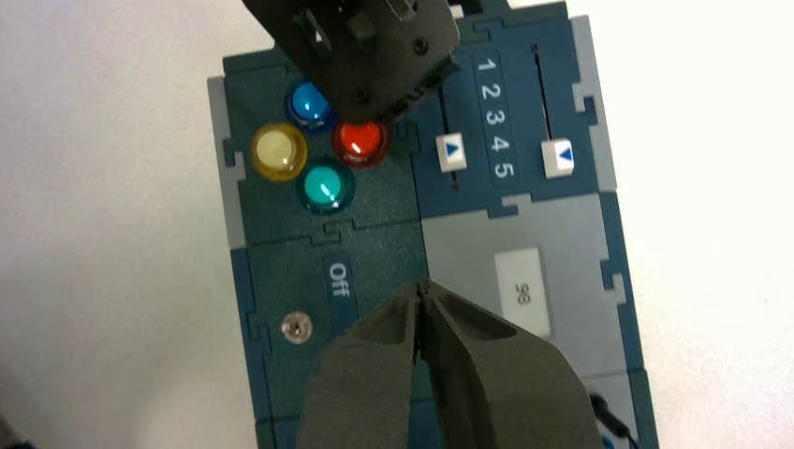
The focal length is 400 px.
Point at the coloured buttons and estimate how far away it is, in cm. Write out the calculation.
Position in the image: (322, 160)
Edges: (303, 173), (351, 202)
Span in the image = sqrt((351 - 303)**2 + (202 - 173)**2) = 56 px
Real span ~ 3.0 cm
Depth = focal length * real span / span in the image = 400 * 3.0 / 56 = 21.4 cm
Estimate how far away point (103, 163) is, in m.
0.315
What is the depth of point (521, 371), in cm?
7.5
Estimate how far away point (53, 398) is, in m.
0.314
